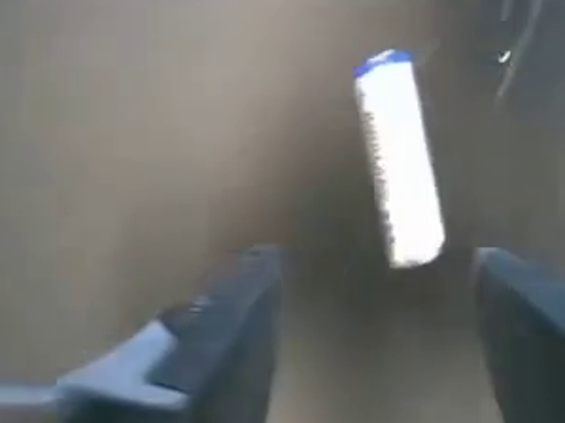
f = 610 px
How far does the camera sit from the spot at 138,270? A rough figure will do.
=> 0.13 metres
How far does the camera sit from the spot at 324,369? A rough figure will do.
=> 0.13 metres
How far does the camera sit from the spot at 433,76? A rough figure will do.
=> 0.12 metres
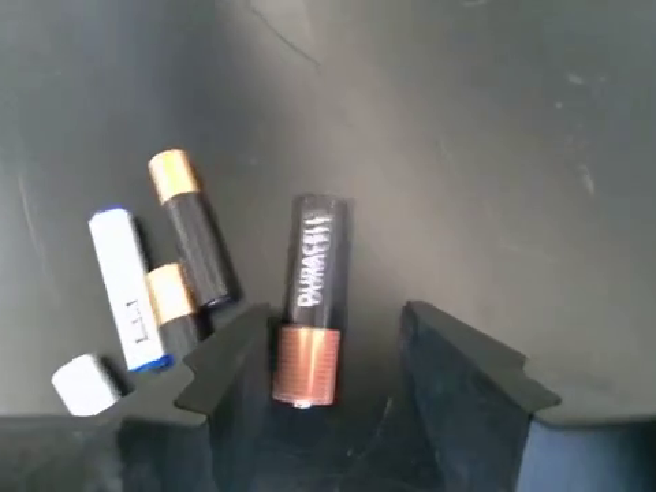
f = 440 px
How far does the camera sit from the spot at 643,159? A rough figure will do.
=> 0.12 metres
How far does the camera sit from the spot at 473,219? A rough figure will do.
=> 0.12 metres
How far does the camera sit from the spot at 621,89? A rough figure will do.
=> 0.12 metres
